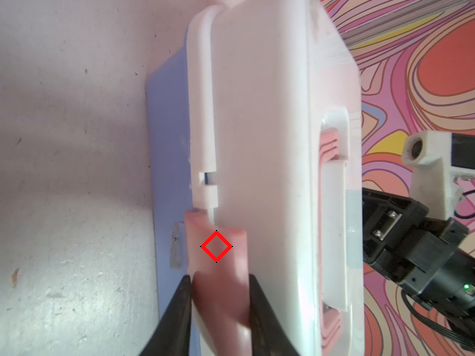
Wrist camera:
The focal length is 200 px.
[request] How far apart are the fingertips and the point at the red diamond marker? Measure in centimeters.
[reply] 3.2 cm
